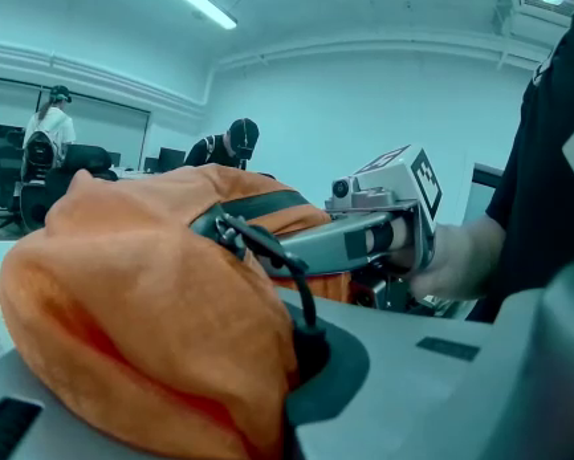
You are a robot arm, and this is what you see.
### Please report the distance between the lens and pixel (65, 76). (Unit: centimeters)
approx. 103.9 centimeters

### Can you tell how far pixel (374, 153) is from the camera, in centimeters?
approx. 211.8 centimeters

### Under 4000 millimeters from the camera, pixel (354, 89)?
yes

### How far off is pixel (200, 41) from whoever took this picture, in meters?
approx. 2.199 meters

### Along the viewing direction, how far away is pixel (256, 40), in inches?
approx. 87.4 inches

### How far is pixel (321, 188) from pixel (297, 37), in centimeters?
approx. 218.2 centimeters

